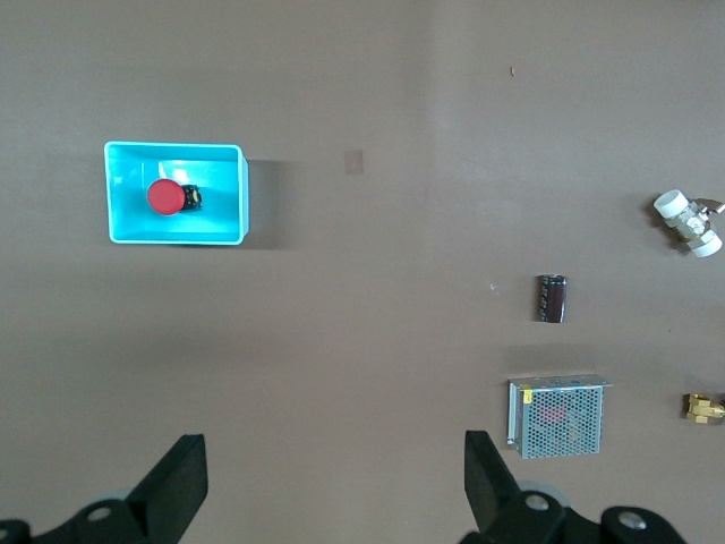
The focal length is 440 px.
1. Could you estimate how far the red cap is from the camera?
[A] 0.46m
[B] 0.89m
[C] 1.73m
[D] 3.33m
A
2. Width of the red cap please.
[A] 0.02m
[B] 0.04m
B
